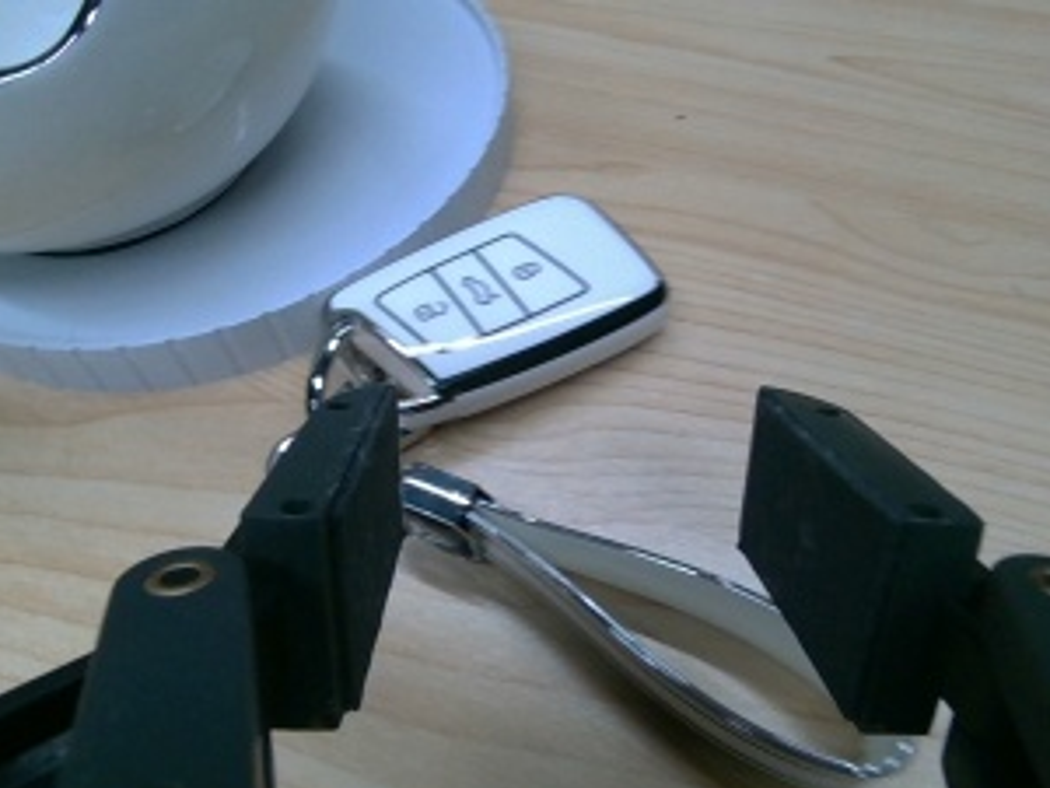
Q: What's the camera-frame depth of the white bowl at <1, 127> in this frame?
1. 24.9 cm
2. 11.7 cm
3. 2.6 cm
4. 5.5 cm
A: 2. 11.7 cm
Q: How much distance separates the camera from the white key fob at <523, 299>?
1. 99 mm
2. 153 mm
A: 2. 153 mm
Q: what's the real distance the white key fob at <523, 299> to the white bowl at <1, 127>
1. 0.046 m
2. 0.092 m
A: 2. 0.092 m
